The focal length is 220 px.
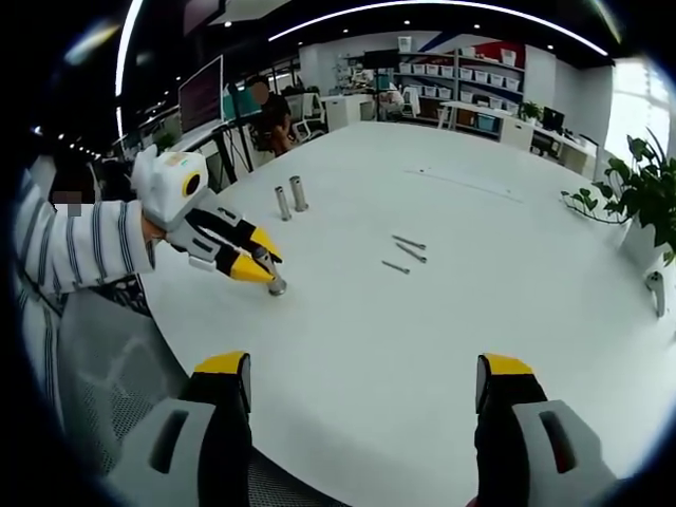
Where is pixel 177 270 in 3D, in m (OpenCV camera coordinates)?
(-0.323, 0.024, 0.323)

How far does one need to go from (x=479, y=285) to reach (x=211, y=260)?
0.31m

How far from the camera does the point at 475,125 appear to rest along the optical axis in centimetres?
366.9

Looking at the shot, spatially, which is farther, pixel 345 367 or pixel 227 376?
pixel 345 367

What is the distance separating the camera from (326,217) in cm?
38.4

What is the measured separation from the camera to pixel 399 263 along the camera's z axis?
29.1 cm

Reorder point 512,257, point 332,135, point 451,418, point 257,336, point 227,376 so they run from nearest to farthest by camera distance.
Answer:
point 227,376 < point 451,418 < point 257,336 < point 512,257 < point 332,135

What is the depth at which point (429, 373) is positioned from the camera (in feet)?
0.61

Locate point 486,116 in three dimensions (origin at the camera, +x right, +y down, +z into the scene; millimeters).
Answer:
(2838, -2982, 3386)

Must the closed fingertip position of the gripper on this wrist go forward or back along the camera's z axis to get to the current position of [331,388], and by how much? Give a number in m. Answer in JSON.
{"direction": "forward", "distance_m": 0.060}

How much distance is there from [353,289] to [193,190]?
0.700ft

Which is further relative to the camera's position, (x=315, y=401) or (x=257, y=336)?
(x=257, y=336)

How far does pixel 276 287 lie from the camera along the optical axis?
26.5 cm

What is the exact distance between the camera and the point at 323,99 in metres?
2.92

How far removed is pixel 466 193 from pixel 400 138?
0.44 meters

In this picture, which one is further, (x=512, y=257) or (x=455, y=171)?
(x=455, y=171)

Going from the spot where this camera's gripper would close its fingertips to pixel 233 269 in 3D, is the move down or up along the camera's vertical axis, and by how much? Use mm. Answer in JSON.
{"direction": "up", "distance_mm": 49}

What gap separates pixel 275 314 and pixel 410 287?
165mm

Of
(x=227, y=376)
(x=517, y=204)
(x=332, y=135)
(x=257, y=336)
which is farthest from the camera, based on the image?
(x=332, y=135)

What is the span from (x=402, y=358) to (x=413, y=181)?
385 millimetres

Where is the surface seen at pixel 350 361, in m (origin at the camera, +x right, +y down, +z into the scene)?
(-0.002, 0.102, 0.204)

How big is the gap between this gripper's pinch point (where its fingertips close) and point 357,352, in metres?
0.09

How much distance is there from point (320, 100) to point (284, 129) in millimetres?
1628

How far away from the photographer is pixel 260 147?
2.07 metres

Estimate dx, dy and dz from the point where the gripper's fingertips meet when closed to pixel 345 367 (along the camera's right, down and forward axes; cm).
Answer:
(-1.0, 4.5, 7.4)

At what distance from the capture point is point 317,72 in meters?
4.30

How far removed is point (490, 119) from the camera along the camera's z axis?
336.7cm
